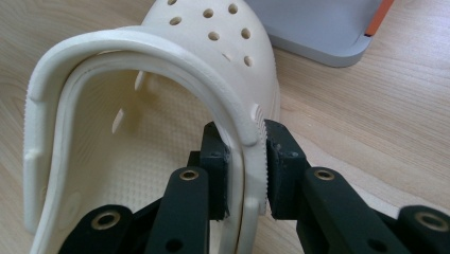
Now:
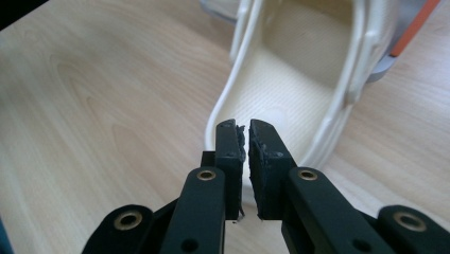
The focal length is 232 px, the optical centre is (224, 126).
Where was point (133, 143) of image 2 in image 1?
hidden
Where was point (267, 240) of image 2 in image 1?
out of view
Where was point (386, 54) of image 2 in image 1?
[362, 34]
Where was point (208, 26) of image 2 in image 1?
hidden
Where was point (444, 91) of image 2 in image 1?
[424, 68]
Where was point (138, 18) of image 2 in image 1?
[87, 22]
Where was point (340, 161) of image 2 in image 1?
[327, 158]
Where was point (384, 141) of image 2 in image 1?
[372, 129]
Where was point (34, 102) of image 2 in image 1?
out of view
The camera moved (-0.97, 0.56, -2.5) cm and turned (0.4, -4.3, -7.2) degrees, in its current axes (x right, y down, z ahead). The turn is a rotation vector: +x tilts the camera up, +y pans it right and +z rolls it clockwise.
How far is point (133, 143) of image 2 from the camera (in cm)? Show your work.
Same point in image 1: hidden, so can't triangulate
Depth ~ 22.3 cm
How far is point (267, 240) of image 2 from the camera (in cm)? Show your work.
Same point in image 1: out of view, so can't triangulate
Depth ~ 16.2 cm
